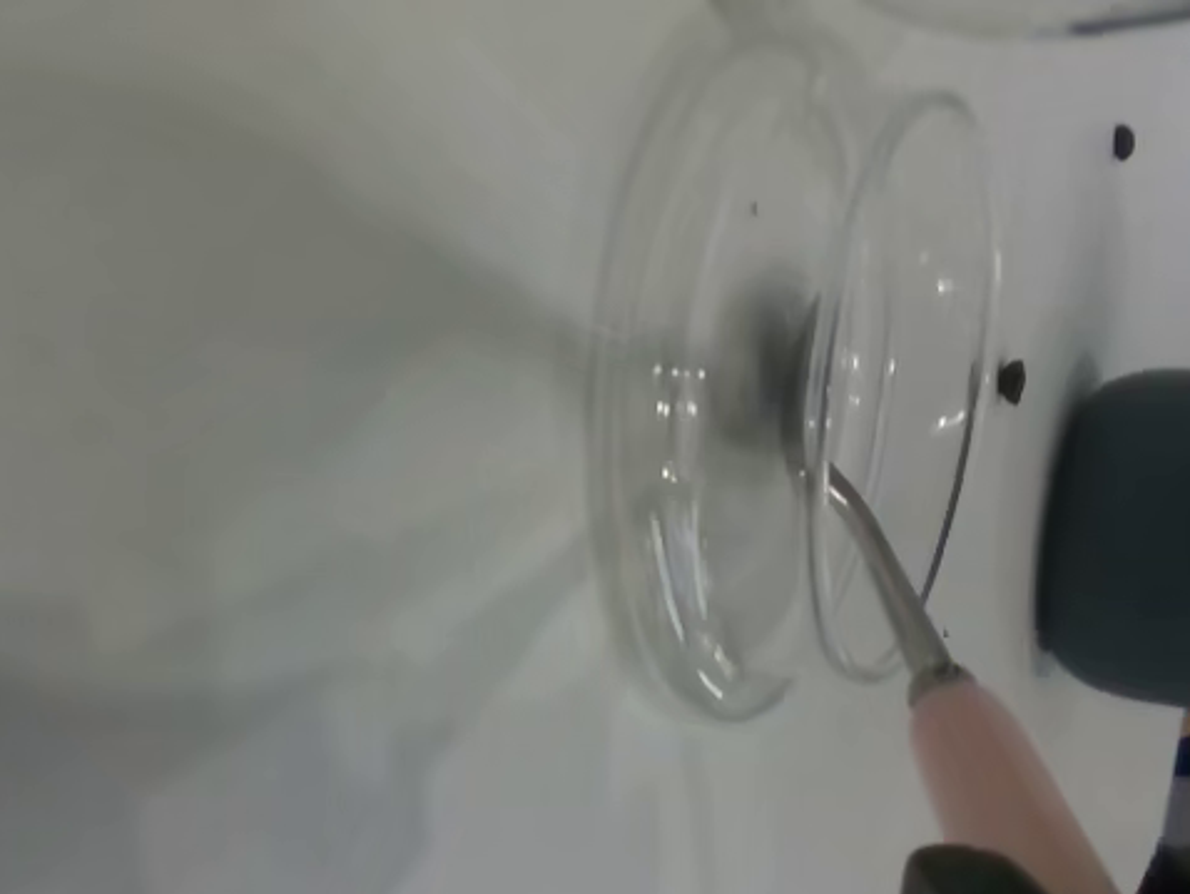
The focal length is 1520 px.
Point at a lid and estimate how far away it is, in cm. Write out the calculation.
Location: (777, 329)
Opposite edges: (750, 714), (823, 53)
Span in pixels = sqrt((823 - 750)^2 + (714 - 53)^2) = 665 px
True span: about 10.2 cm
Depth = focal length * true span / span in pixels = 1520 * 10.2 / 665 = 23.3 cm
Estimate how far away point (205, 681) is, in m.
0.131
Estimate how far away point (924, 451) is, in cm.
31.0
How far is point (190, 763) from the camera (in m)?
0.130
